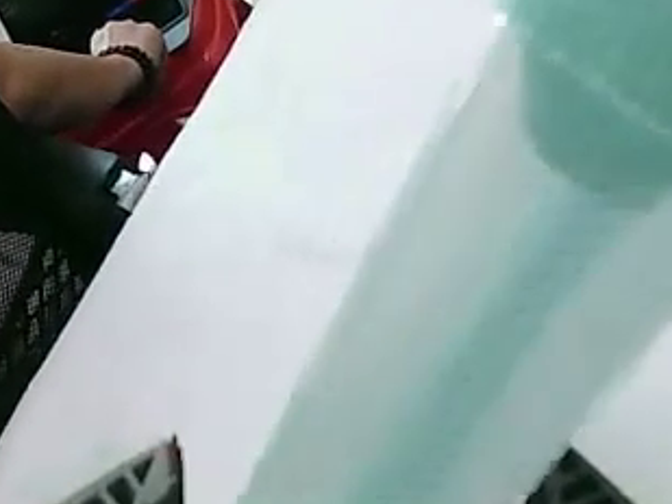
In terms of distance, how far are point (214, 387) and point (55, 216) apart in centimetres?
37.5

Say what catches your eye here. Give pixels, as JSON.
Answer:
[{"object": "translucent mint-green plastic pouch", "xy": [566, 266]}]

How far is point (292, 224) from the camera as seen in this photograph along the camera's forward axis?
384 mm

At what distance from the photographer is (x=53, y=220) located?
0.687 meters

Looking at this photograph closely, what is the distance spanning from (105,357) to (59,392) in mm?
26

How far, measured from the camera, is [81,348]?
0.419 meters

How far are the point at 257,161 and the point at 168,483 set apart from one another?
0.314 metres

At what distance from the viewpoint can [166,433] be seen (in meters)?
0.352

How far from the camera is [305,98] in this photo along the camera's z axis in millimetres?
433

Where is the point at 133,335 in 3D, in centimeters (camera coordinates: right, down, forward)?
(-8.4, 3.5, 40.2)

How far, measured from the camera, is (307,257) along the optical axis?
0.367 meters

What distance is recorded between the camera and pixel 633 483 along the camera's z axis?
24.7 cm

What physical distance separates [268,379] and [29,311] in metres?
0.390

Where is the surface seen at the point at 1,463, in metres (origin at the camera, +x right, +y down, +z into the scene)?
(-0.141, 0.090, 0.401)

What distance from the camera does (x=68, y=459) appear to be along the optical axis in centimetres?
37.6
